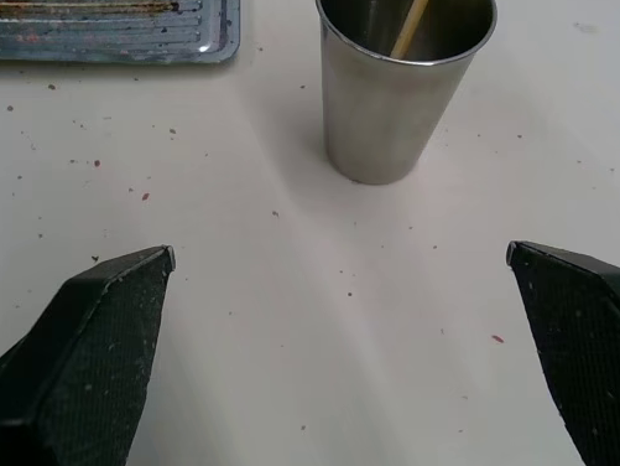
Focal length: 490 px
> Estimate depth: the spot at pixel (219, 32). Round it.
26cm
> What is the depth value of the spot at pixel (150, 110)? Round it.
25cm
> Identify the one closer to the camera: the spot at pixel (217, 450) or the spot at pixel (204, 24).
the spot at pixel (217, 450)
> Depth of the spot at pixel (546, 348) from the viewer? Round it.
9cm
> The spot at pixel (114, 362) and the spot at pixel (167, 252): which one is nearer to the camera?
the spot at pixel (114, 362)
